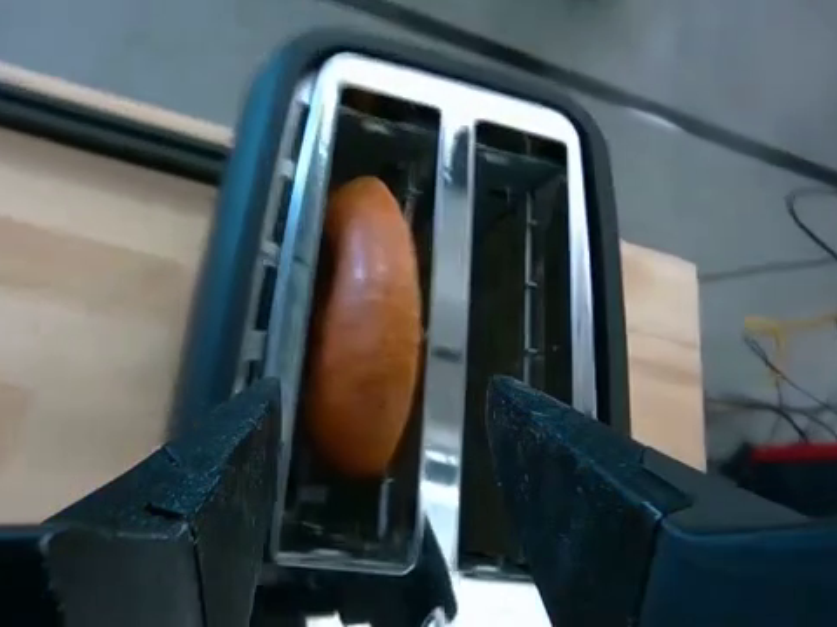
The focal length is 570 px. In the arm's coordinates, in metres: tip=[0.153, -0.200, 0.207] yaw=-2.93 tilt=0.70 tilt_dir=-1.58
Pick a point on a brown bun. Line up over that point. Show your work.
Brown bun: pixel (365, 323)
Going straight down, the gripper lands at: (361, 432)
Gap right in the image ≈ 0.001 m
Gap up in the image ≈ 0.028 m
Image right, in the arm's axes = (cos(yaw), sin(yaw)) = (cos(-2.93), sin(-2.93)) = (-0.978, -0.210)
Image up, in the arm's axes = (-sin(yaw), cos(yaw)) = (0.210, -0.978)
Move = gap right × image right + gap up × image up = 0.001 × (-0.978, -0.210) + 0.028 × (0.210, -0.978) = (0.005, -0.028) m
New position = tip + move = (0.153, -0.200) + (0.005, -0.028) = (0.158, -0.228) m
Length of the move = √(0.005² + (-0.028)²) = 0.028 m
Lined up before the move (within 0.02 m)? 0.028 ≥ 0.02, so no
